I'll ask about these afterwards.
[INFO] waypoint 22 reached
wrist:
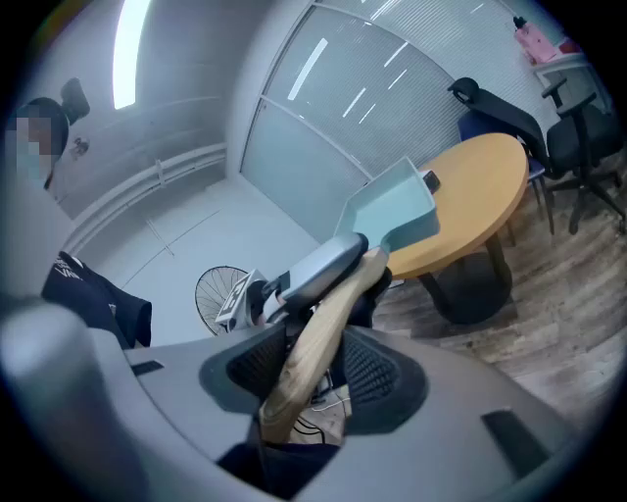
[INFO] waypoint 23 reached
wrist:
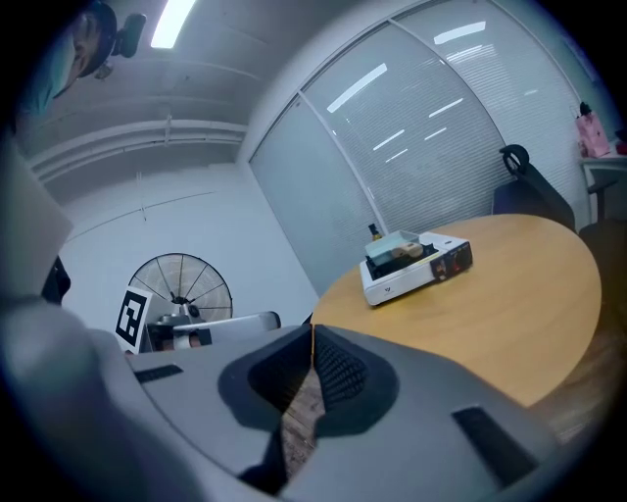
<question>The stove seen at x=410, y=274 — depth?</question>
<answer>0.35 m</answer>
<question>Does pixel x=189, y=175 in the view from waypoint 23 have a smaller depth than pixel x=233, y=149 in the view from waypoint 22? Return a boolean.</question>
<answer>true</answer>
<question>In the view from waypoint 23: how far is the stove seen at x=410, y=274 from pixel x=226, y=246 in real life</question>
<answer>1.60 m</answer>
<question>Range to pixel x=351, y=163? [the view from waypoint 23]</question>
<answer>1.08 m</answer>
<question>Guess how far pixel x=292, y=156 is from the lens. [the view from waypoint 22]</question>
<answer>1.45 m</answer>
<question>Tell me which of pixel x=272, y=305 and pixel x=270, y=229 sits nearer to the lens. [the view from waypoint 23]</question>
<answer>pixel x=272, y=305</answer>
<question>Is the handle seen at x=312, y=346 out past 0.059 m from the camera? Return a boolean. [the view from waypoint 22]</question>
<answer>true</answer>
